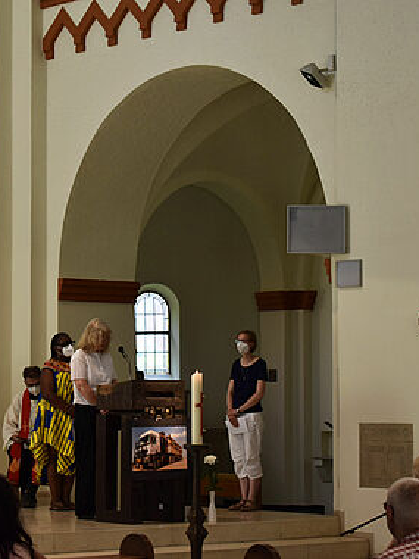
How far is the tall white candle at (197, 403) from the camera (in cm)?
768.0
